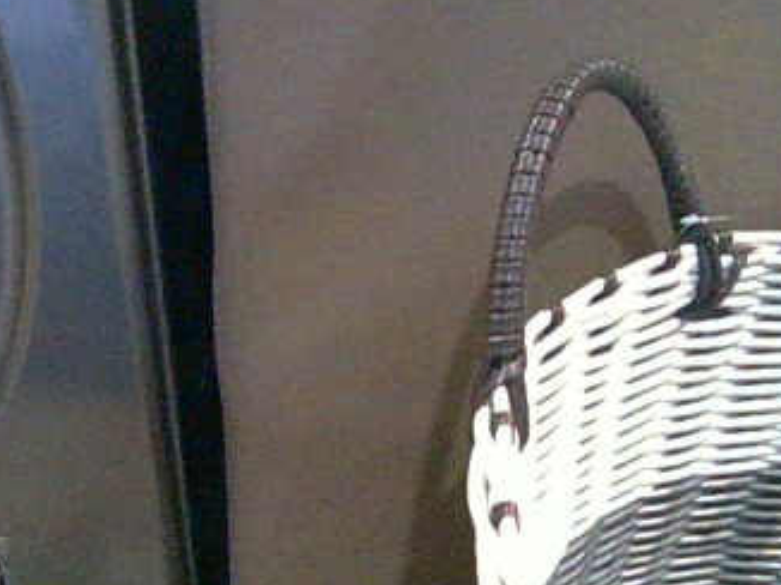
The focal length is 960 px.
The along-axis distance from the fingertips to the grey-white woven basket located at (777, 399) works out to 27.7 cm.
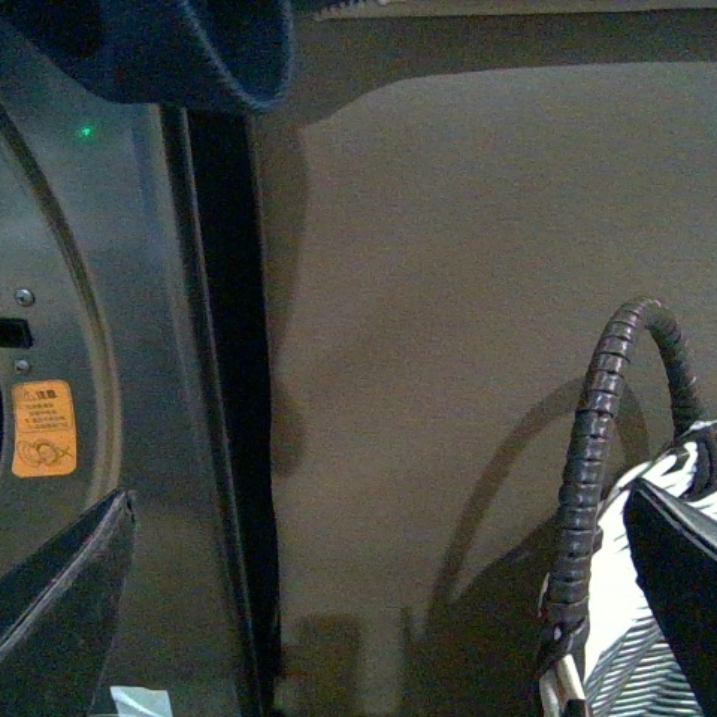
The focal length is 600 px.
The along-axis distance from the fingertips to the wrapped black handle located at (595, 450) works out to 5.5 cm.
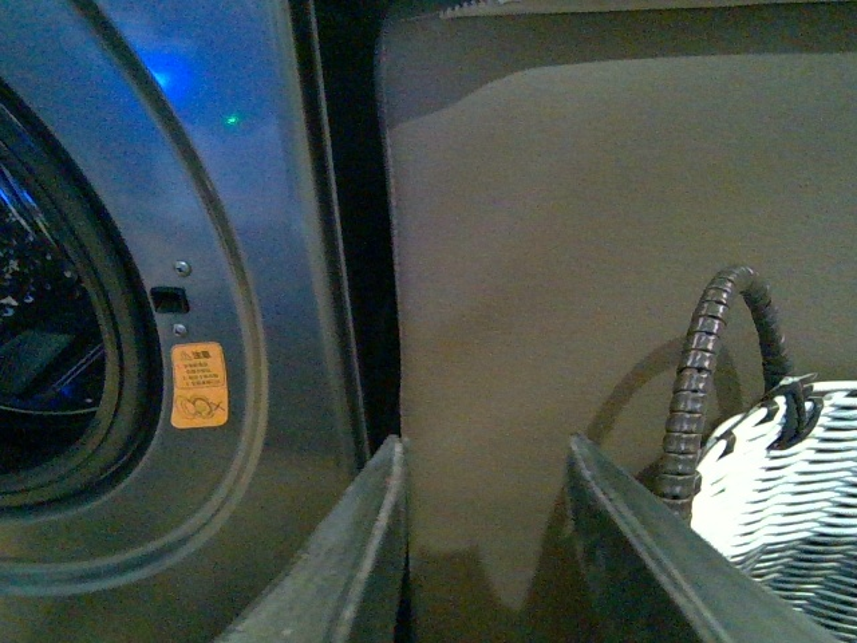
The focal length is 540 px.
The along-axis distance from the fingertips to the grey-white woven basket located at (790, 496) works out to 13.5 cm.
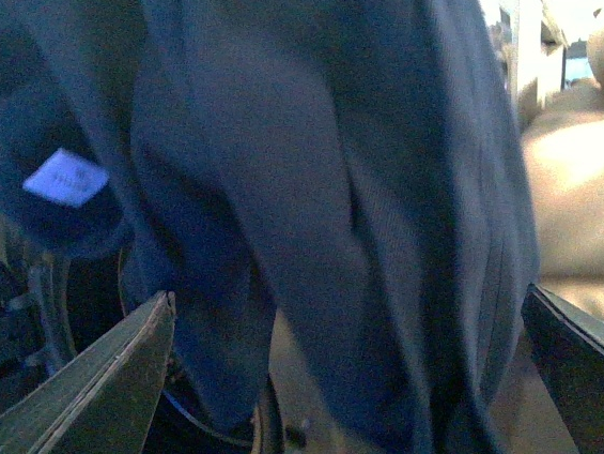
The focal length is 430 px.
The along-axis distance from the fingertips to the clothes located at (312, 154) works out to 3.0 cm.
